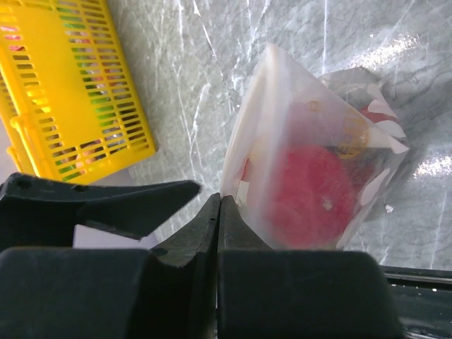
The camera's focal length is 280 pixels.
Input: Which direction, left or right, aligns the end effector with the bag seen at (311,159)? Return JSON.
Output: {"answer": "right"}
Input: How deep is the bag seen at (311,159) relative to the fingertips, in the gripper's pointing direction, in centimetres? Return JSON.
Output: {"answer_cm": 3.2}
